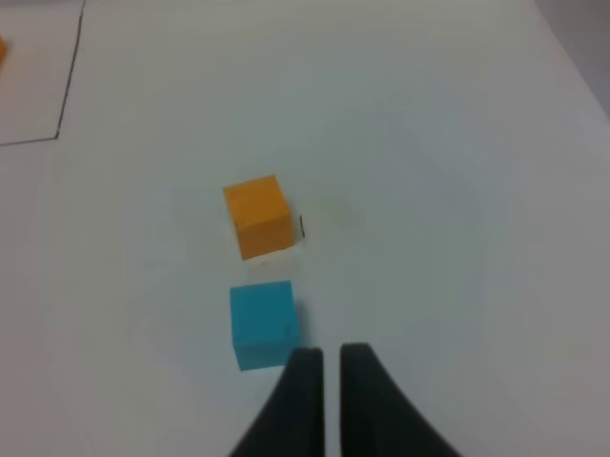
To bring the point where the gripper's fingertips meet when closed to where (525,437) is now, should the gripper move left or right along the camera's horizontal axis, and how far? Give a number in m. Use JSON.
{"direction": "right", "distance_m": 0.125}

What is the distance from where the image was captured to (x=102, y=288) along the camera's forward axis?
1.351 feet

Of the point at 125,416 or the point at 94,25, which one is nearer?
the point at 125,416

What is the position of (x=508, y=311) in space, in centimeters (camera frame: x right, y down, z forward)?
(13.6, 5.6, 39.4)

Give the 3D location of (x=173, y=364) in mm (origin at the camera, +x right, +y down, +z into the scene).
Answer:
(-86, 87, 375)

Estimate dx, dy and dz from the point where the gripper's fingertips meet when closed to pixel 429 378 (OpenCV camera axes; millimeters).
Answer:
(74, 64, 246)

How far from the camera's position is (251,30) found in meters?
0.603

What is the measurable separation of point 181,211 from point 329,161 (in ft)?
0.421

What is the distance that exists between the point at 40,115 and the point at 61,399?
27.8cm

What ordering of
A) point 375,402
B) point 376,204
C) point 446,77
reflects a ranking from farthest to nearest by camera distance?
point 446,77 → point 376,204 → point 375,402

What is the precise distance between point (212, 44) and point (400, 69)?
0.191 m

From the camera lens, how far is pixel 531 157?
0.483 metres

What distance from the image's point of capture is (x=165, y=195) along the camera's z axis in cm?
46.5

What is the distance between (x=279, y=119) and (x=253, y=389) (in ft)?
0.826

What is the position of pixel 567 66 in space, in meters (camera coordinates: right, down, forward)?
(0.247, -0.155, 0.556)

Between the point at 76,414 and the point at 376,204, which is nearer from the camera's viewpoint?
the point at 76,414

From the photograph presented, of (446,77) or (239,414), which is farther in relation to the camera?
(446,77)

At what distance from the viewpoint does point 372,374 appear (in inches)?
4.01

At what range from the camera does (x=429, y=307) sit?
0.398m

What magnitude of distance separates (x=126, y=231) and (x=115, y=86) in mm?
180

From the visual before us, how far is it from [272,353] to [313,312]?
5.0 centimetres

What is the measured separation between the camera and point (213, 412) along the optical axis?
1.165 ft

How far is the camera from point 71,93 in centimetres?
54.5

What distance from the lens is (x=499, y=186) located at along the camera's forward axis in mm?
464

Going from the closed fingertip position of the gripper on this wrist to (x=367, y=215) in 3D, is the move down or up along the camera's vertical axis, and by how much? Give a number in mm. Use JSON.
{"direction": "up", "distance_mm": 41}

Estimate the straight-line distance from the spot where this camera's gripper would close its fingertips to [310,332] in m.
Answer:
0.270

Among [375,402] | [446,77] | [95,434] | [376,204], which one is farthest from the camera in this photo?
[446,77]
